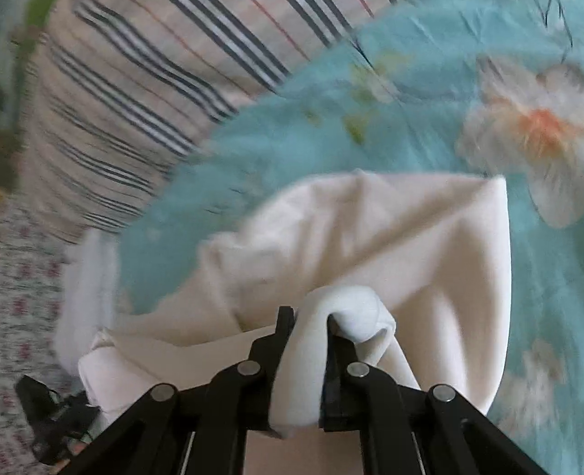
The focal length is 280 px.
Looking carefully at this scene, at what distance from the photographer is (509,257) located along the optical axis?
0.297 ft

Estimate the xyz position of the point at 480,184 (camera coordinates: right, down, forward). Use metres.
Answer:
(0.089, -0.025, 0.109)

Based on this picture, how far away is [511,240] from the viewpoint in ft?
0.323

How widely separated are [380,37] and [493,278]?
0.196 metres

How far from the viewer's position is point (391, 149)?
16.5cm

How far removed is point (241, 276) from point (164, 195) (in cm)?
29.4

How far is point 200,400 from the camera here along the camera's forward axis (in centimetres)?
6.7

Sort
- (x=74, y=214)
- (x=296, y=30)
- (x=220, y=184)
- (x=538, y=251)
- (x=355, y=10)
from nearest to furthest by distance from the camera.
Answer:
(x=538, y=251) < (x=355, y=10) < (x=296, y=30) < (x=220, y=184) < (x=74, y=214)

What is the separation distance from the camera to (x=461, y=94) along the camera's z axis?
13.0cm

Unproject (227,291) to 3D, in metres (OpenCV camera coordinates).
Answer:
(-0.043, 0.036, 0.180)

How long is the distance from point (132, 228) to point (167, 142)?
24.1 centimetres

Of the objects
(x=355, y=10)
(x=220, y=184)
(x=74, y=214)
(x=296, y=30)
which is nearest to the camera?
(x=355, y=10)

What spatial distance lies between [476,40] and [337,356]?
8.17 inches

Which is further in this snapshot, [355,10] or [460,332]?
[355,10]

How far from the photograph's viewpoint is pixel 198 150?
327mm

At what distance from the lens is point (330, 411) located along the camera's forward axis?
0.065m

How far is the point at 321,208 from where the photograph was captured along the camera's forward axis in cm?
16.8

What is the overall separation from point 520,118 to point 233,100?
10.98 inches

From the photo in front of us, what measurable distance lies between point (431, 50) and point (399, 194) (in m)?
0.117

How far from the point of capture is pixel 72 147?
1.103 feet

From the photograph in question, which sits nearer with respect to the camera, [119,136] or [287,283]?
[287,283]

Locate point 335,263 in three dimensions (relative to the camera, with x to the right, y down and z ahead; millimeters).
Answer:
(23, 14, 150)

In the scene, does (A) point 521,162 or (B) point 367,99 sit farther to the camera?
(B) point 367,99
